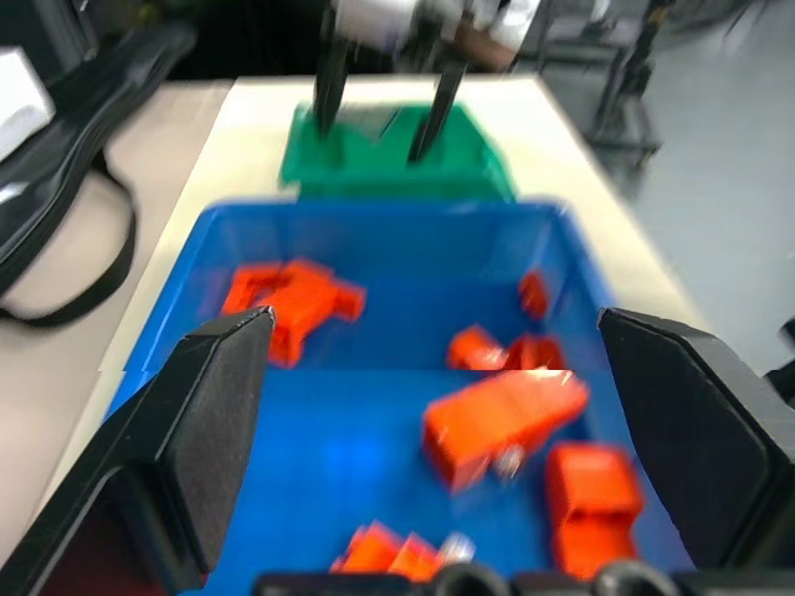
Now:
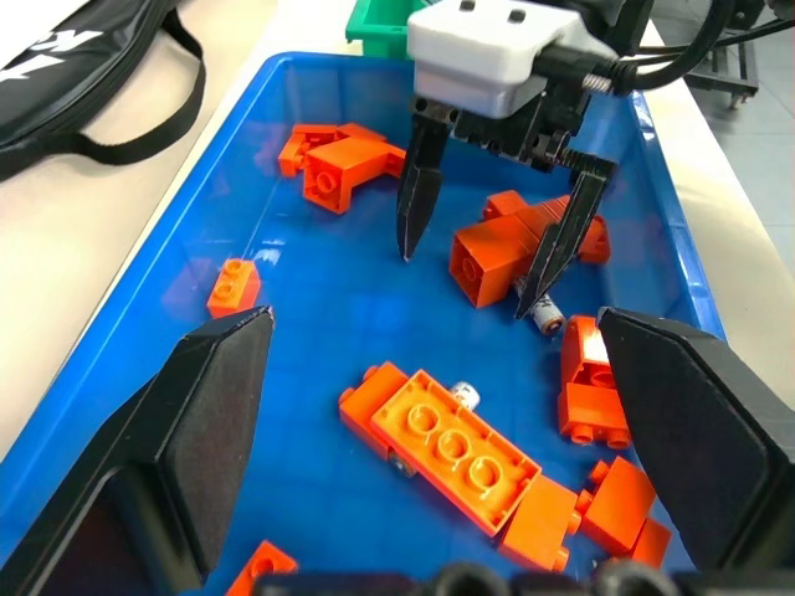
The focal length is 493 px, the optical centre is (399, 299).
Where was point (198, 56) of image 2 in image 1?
[129, 196]
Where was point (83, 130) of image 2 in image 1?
[7, 294]
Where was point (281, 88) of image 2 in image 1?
[220, 234]
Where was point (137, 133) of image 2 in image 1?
[68, 291]
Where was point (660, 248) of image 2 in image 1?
hidden
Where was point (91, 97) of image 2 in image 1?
[15, 259]
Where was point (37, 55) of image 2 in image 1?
out of view
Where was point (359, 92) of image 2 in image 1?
[299, 232]
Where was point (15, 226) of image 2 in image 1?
out of view
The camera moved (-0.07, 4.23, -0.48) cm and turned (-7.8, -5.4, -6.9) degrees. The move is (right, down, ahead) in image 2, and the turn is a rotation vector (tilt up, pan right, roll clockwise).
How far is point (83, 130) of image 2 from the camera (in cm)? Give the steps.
In image 1: (7, 294)
Lens distortion: too large to triangulate
Estimated depth ≈ 33.9 cm
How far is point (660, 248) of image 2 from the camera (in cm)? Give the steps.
In image 1: hidden, so can't triangulate
Estimated depth ≈ 21.0 cm
